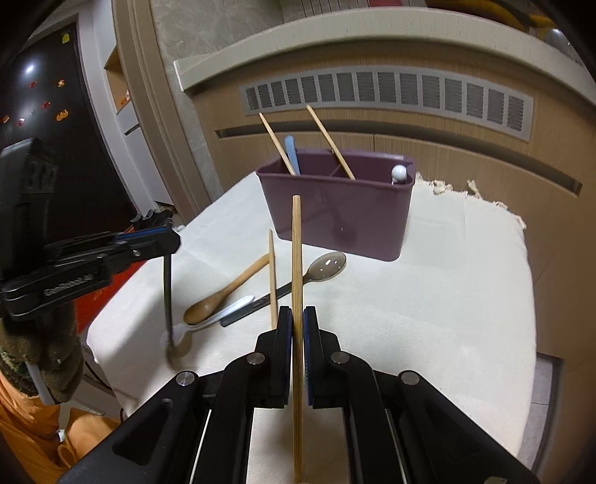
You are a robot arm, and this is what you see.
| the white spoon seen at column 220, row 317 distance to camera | 251 mm |
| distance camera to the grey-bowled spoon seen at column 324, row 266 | 270 mm |
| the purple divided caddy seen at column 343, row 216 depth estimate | 252 mm |
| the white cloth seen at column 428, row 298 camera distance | 218 mm |
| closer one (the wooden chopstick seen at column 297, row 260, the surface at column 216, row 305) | the wooden chopstick seen at column 297, row 260 |
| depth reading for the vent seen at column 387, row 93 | 290 mm |
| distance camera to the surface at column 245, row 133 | 529 mm |
